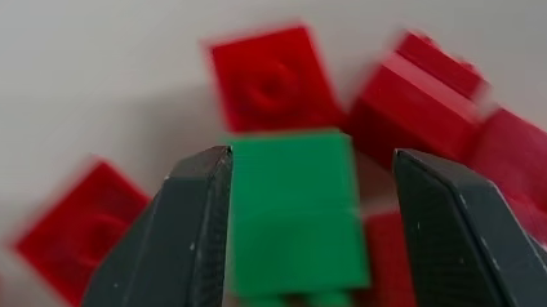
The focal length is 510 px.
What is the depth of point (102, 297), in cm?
6.4
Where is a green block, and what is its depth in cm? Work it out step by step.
Position in the image: (298, 244)
Opposite edges: (293, 135), (301, 295)
Size in the image = √((301 - 293)² + (295 - 135)²) = 160 px
Real size ≈ 4.1 cm
Distance = focal length · real size / size in the image = 510 · 4.1 / 160 = 13.1 cm
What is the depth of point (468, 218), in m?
0.07
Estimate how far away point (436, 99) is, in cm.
14.7
